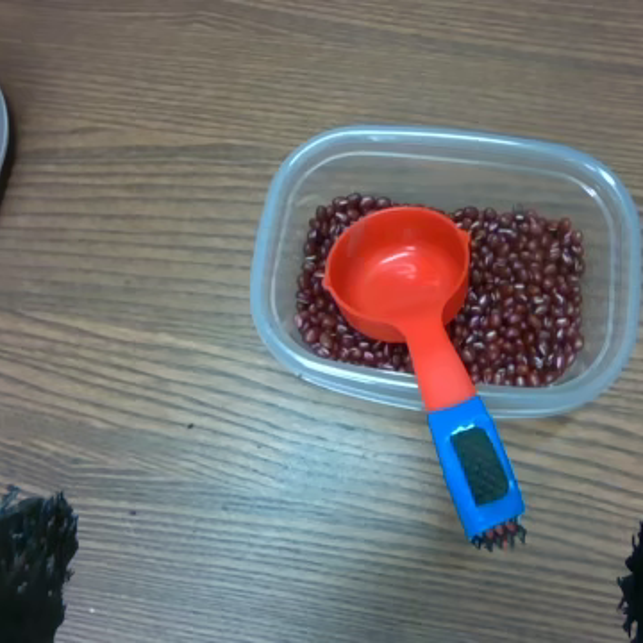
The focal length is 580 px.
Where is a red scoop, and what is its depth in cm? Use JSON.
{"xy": [397, 258], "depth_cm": 28.3}
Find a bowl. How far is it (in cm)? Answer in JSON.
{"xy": [442, 168], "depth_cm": 26.7}
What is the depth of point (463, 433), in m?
0.209
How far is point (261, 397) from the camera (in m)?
0.306
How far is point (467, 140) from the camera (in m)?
0.252
